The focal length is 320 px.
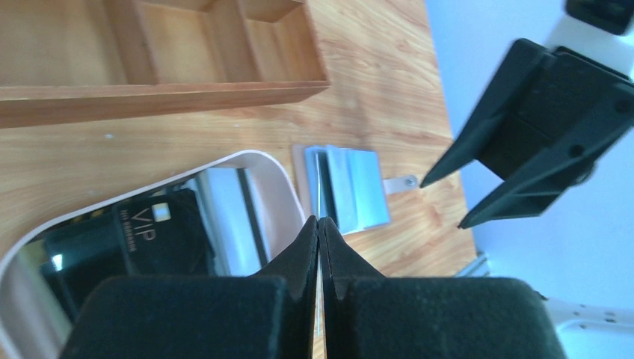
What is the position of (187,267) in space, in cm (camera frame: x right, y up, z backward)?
(-8.9, -5.6, -21.1)

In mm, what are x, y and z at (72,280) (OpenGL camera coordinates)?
(-130, -51, -165)

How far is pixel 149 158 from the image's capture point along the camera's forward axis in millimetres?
236

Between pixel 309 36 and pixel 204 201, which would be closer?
pixel 204 201

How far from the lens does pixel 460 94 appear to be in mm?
734

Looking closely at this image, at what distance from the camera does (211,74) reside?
0.282 metres

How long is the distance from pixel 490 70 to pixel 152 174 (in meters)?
0.709

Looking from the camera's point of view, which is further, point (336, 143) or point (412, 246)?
point (412, 246)

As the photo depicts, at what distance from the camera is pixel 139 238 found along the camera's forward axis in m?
0.193

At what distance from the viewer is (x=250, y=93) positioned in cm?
25.9

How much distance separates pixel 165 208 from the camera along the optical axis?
209 mm

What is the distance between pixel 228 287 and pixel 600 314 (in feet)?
1.560

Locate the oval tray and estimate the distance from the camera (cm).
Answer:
(282,191), 28.1 cm

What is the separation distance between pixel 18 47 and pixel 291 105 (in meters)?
0.220

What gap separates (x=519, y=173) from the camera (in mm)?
208

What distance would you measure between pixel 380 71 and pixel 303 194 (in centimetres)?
28.1

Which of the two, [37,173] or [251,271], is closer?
[37,173]

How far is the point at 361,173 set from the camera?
0.409m
